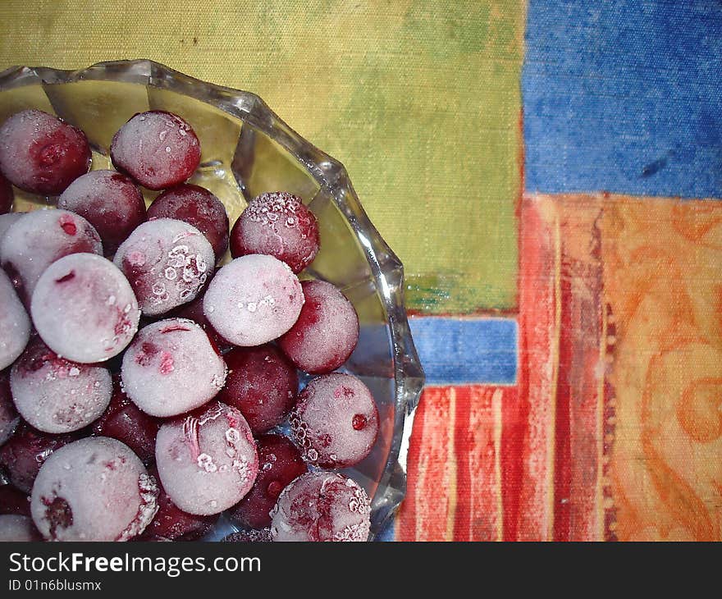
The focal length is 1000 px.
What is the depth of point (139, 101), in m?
0.194
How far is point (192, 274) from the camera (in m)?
0.174
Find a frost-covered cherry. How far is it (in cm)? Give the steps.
Pixel: (93, 492)
Endpoints: (30, 499), (157, 486)
Span in pixels = √((157 − 30)² + (499 − 486)²) = 128 px
Real span ≈ 2.1 cm
Distance from the camera = focal length × real span ÷ span in pixels = 1000 × 2.1 ÷ 128 = 16.4 cm
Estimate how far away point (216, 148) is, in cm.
20.1
